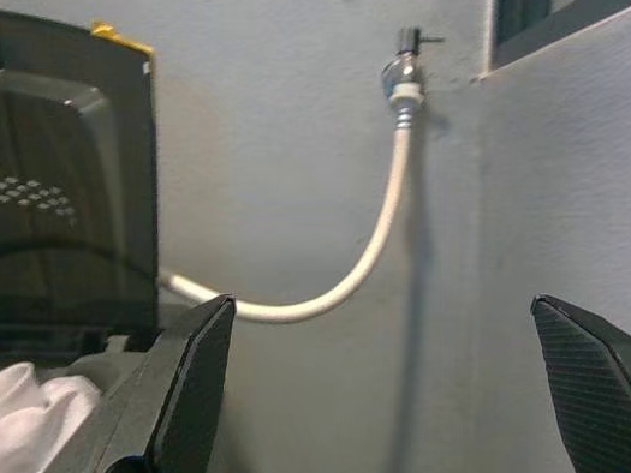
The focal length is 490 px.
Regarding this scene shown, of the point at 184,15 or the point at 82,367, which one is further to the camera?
the point at 184,15

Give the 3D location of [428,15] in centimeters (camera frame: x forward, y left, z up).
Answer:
(58.8, -13.7, 26.8)

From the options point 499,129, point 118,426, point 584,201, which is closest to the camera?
point 118,426

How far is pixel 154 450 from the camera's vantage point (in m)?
0.067

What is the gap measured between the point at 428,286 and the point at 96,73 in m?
0.448

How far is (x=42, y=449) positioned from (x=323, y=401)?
393 mm

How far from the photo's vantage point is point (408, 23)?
59.0cm

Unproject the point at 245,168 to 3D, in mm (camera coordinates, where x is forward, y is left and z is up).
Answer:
(616, 86, 85)

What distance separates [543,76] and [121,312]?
0.450m

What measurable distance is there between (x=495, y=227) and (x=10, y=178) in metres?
0.501

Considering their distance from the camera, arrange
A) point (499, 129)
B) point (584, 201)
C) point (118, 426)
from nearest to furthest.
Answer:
point (118, 426) → point (584, 201) → point (499, 129)

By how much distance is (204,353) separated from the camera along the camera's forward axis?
0.291 feet

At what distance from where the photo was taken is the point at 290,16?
0.590 meters

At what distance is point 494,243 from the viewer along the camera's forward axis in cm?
57.3

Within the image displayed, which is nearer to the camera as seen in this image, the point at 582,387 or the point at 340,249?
the point at 582,387

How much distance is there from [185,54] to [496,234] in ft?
1.406

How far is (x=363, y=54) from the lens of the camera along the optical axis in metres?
0.595

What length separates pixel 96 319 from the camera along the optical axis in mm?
454

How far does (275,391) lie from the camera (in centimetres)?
66.2

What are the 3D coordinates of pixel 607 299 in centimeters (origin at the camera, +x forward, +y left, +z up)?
(36.0, -22.2, -4.8)

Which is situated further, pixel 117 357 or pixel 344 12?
pixel 344 12

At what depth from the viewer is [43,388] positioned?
376 mm
